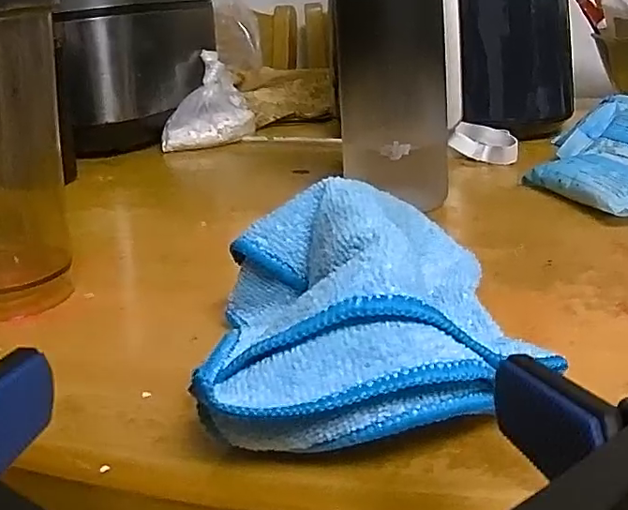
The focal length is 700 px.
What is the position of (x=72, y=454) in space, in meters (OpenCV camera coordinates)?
(-0.084, 0.072, 0.229)

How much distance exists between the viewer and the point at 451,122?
0.608 metres

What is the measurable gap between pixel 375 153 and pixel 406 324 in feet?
0.899

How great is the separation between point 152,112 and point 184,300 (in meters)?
0.430

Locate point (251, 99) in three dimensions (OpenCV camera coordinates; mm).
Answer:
(-81, -201, 890)

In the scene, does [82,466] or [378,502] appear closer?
[378,502]

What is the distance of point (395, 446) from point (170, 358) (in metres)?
0.114

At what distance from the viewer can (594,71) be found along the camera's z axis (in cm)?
96.8

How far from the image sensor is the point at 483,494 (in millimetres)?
200

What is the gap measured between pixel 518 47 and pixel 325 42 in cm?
45.8

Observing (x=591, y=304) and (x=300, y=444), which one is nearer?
(x=300, y=444)

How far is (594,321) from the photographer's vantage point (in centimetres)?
30.1

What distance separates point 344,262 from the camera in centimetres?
24.2

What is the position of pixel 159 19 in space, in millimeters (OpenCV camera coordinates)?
(-166, -253, 710)

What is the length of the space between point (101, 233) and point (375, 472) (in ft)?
1.041

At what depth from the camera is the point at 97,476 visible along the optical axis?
0.220 metres

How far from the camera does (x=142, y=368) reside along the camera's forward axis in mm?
287

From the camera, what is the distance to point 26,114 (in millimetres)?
313

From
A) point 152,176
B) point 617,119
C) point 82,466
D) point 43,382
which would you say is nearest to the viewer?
point 43,382

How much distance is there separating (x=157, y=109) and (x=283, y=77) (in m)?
0.266

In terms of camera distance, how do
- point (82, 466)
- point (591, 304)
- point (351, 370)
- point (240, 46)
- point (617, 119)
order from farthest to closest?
point (240, 46) > point (617, 119) > point (591, 304) > point (82, 466) > point (351, 370)

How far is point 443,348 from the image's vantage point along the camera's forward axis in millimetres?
199

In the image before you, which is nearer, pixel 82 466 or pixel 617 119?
pixel 82 466
